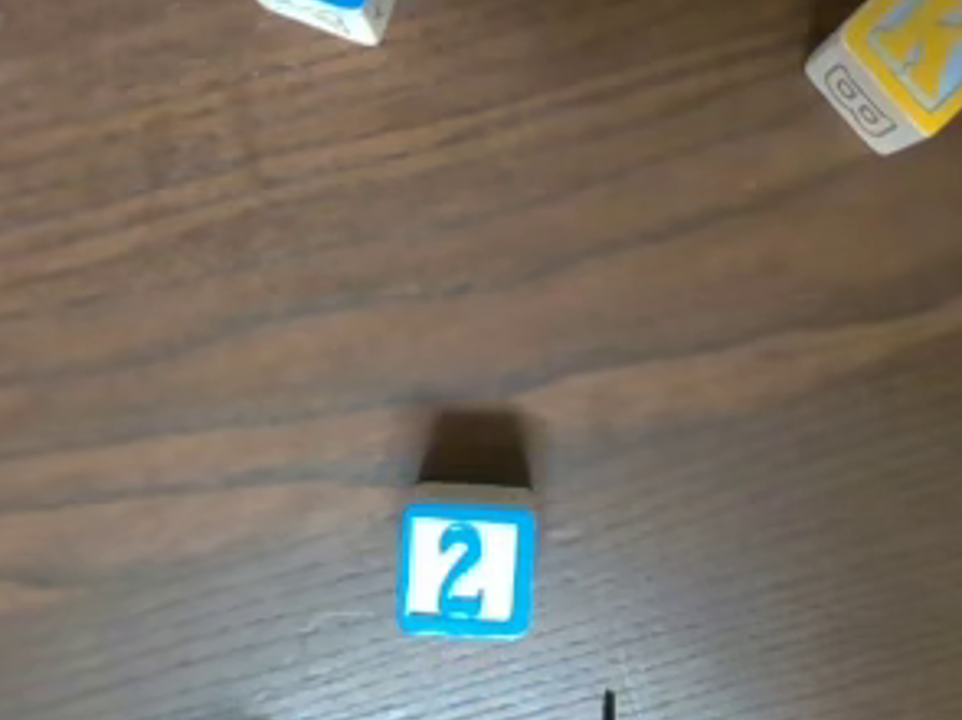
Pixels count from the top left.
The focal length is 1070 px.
[request] Seen from the camera, which direction should I sweep my arm to get from the yellow block at [934, 37] over to the blue-faced cube at [469, 525]: right or left?
[reply] left
[request] When the blue-faced cube at [469, 525] is pulled away from the yellow block at [934, 37], which side of the blue-faced cube at [469, 525] goes first, left or right?
[reply] left
